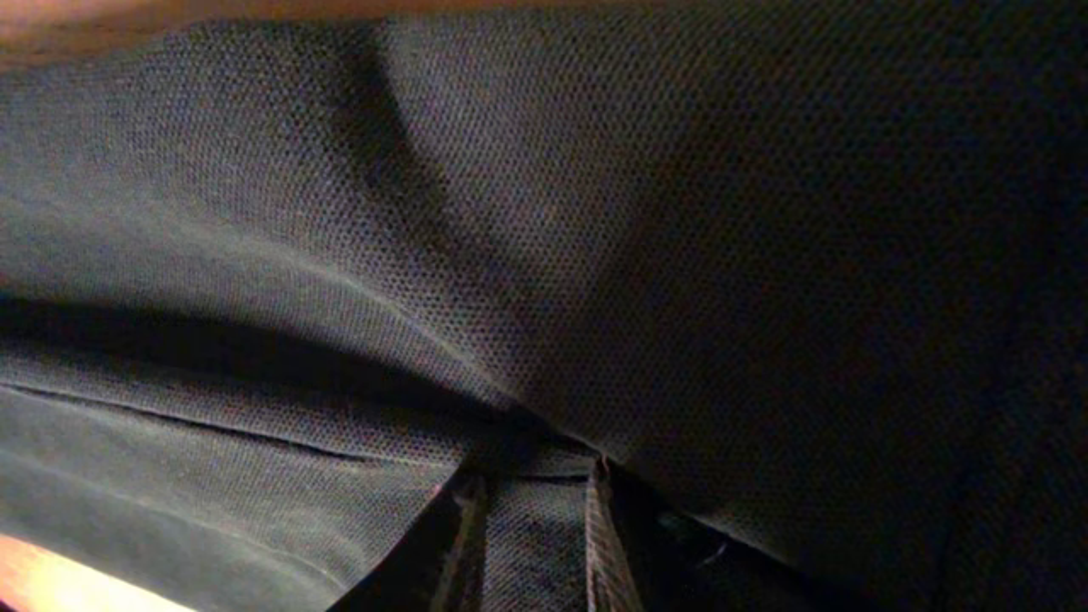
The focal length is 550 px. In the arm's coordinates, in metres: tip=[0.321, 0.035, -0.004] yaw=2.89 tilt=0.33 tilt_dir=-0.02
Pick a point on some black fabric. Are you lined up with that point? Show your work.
Black fabric: at (682, 235)
Where the gripper would land: (537, 506)
Error right in the image ≈ 0.017 m
Error up in the image ≈ 0.050 m
Image right, in the arm's axes = (cos(yaw), sin(yaw)) = (cos(2.89), sin(2.89)) = (-0.969, 0.249)
Image up, in the arm's axes = (-sin(yaw), cos(yaw)) = (-0.249, -0.969)
Move = error right × image right + error up × image up = 0.017 × (-0.969, 0.249) + 0.050 × (-0.249, -0.969) = (-0.029, -0.044) m
Goal = tip + move = (0.321, 0.035) + (-0.029, -0.044) = (0.292, -0.009) m
Distance to move = √((-0.029)² + (-0.044)²) = 0.053 m
Lined up (within 0.02 m)? 0.053 ≥ 0.02, so no
